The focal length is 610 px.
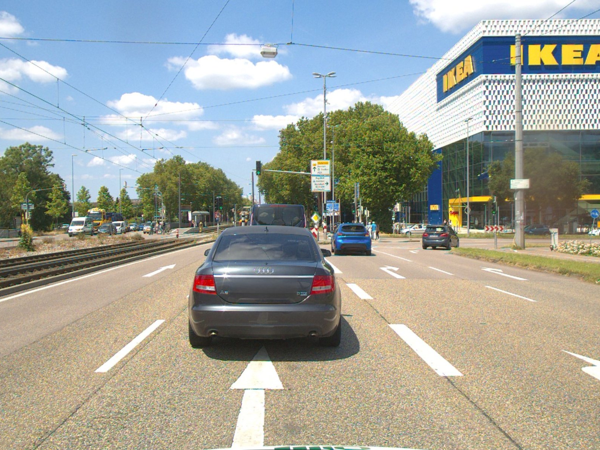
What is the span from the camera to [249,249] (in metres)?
8.53

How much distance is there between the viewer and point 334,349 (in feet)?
22.7

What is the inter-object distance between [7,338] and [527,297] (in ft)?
31.8

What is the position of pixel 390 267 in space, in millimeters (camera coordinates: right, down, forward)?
(3044, 1356, 20439)

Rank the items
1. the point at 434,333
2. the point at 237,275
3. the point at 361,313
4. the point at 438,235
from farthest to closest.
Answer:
the point at 438,235
the point at 361,313
the point at 434,333
the point at 237,275

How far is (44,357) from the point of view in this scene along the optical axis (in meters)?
6.74

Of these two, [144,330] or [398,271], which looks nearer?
[144,330]

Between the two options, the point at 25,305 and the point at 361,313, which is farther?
the point at 25,305

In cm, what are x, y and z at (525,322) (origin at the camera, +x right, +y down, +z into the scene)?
(346, 143, 939)

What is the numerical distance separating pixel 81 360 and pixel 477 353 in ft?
14.5

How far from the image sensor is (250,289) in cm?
655

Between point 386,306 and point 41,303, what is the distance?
20.7 feet

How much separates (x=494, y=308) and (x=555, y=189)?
7471 centimetres

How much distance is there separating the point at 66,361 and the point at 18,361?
52 cm

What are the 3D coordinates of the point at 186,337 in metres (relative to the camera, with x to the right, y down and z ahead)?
(-1.50, 1.41, 7.96)

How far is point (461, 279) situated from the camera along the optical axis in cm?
1634

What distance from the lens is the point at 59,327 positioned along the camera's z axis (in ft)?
28.4

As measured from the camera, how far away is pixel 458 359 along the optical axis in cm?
678

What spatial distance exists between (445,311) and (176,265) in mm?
12385

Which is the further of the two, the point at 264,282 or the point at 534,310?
the point at 534,310

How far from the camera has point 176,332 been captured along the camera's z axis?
8.22 metres

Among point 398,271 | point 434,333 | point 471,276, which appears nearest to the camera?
point 434,333

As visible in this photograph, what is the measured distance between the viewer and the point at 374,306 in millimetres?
11051
